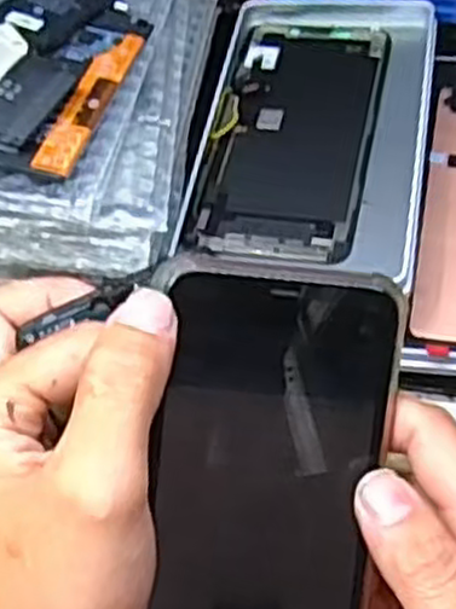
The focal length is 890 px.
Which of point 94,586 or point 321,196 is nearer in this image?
point 94,586

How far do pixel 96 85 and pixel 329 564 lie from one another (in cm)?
20.6

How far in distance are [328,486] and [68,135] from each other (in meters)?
0.167

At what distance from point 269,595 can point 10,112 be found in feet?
0.645

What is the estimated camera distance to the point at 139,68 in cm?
37.5

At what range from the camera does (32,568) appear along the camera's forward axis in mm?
228

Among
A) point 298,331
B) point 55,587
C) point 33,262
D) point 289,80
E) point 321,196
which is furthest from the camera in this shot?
point 289,80

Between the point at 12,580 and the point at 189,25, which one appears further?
the point at 189,25

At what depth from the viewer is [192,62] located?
1.353 feet

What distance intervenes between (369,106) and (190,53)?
87 mm

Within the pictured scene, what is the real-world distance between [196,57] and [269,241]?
9.9 cm

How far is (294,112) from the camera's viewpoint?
423 millimetres

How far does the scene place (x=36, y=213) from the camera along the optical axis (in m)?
0.340

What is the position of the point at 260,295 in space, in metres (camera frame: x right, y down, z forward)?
(0.010, -0.003, 0.268)

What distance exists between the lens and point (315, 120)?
1.378ft

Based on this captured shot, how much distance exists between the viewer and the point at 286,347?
27.3 centimetres

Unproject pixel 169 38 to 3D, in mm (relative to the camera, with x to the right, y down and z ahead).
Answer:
(-25, -117, 399)

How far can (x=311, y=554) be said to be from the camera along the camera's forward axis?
279 mm

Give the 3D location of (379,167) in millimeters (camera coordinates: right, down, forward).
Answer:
(68, -62, 401)

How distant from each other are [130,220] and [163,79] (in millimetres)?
78

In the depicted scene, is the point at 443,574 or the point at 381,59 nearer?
the point at 443,574

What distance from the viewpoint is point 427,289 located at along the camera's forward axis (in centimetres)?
39.4

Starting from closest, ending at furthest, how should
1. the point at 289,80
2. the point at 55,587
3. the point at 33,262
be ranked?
the point at 55,587 < the point at 33,262 < the point at 289,80
